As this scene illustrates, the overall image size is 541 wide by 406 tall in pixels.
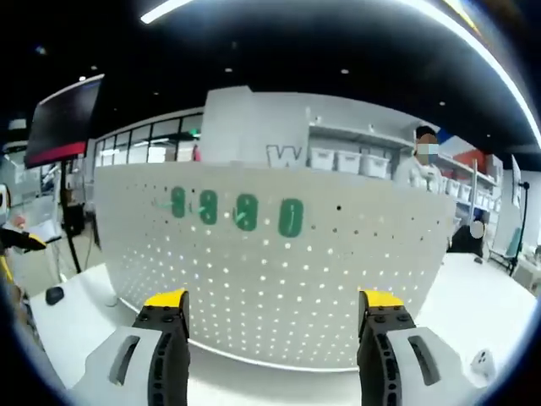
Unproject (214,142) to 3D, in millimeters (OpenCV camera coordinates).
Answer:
(-952, -1072, 2631)

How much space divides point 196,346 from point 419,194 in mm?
490

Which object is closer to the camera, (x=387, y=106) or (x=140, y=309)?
(x=140, y=309)

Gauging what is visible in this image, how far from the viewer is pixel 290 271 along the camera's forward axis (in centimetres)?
21.5

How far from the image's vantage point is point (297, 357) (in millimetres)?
245

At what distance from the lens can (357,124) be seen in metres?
2.364

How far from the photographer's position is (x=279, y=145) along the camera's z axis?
8.695 feet

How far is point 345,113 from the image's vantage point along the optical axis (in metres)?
2.372

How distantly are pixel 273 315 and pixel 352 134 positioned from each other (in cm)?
230.1

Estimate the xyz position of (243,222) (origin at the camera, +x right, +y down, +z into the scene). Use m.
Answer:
(-0.037, 0.015, 0.213)

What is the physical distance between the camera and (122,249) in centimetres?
27.5

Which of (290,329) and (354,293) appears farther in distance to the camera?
(290,329)

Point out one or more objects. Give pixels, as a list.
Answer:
- dark screen (63,118)

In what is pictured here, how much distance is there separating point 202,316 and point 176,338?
26.0cm

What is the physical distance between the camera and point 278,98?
99.22 inches

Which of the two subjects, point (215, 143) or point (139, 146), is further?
point (139, 146)

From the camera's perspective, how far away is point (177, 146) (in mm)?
3509

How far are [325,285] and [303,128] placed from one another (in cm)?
271.4
